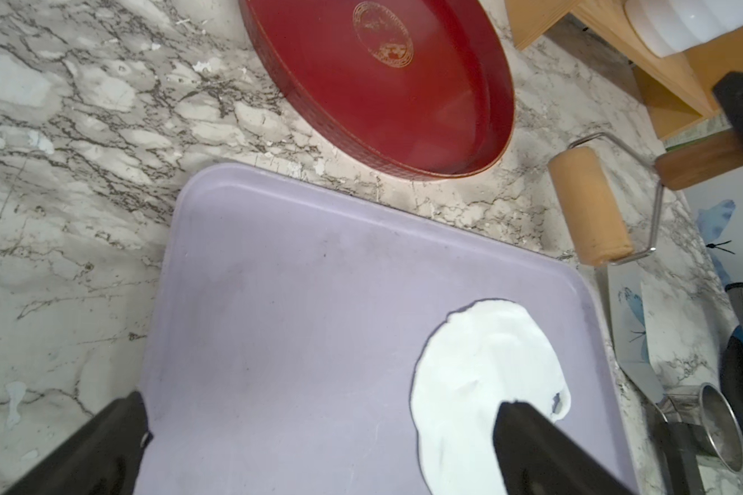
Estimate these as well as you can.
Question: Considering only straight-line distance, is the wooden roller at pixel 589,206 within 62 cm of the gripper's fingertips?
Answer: Yes

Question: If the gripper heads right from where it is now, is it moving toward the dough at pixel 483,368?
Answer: Yes

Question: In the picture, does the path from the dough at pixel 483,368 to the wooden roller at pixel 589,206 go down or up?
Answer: up

